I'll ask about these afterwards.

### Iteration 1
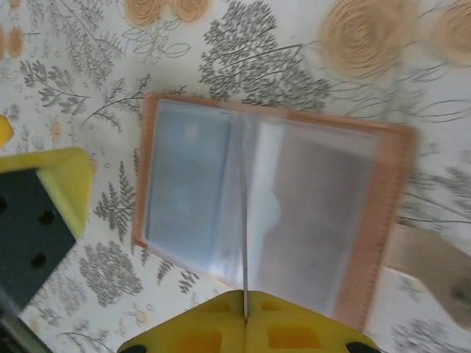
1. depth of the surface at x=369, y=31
14.2 cm
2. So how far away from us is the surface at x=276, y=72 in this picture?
16.8 cm
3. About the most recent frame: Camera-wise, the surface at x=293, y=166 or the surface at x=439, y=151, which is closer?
the surface at x=439, y=151

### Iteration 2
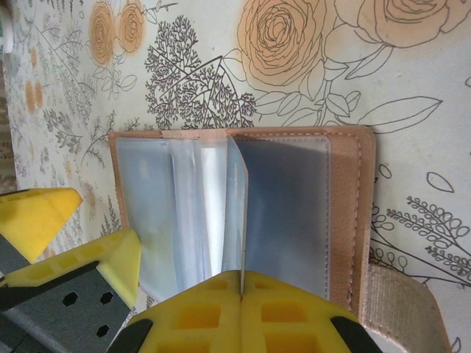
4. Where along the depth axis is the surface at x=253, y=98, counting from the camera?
11.0 cm
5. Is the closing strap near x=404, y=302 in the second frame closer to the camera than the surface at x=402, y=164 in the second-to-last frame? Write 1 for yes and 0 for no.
1
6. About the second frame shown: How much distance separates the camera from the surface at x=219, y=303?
7.0 cm
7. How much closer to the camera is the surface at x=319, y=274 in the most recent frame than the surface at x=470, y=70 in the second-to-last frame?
2.7 cm
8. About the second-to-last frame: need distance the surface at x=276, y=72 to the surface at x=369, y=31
4.7 cm
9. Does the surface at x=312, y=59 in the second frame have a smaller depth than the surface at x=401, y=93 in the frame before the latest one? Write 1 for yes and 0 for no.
1
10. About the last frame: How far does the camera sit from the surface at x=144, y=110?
16.6 cm
